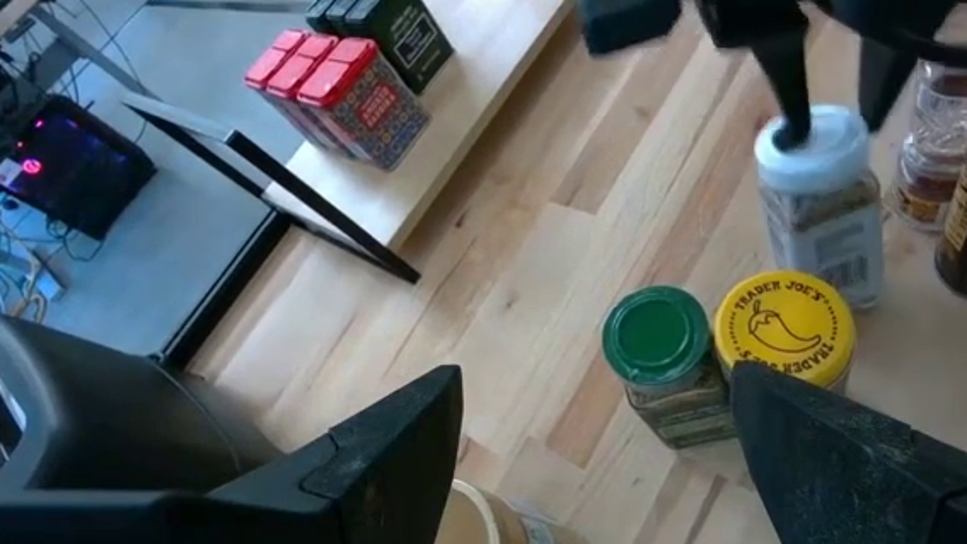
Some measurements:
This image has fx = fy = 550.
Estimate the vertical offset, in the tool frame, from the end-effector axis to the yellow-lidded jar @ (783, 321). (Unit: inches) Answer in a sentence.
The up/down move of the end effector in its own frame that lines it up with the yellow-lidded jar @ (783, 321) is 1.0 in down.
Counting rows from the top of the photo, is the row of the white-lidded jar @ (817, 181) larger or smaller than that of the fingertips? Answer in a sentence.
The row number is smaller for the white-lidded jar @ (817, 181).
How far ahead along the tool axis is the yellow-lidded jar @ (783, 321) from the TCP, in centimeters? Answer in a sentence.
The remaining forward travel before the fingers are even with the yellow-lidded jar @ (783, 321) is 9.3 cm.
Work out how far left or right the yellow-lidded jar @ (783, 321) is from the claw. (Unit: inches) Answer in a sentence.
The off-center distance of the yellow-lidded jar @ (783, 321) from the gripper centerline is 3.2 in to the right.
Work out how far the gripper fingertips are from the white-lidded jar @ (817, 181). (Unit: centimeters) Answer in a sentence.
The separation between the fingertips and the white-lidded jar @ (817, 181) measures 17.4 cm.
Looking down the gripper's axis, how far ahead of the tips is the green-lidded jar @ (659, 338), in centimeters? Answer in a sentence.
In the pointing direction, the distance still to close between the jaws and the green-lidded jar @ (659, 338) is 10.8 cm.
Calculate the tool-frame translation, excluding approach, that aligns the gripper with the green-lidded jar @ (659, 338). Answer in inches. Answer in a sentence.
To center the green-lidded jar @ (659, 338) on the tool axis, the gripper moves 1.5 in to the right and 1.5 in down.
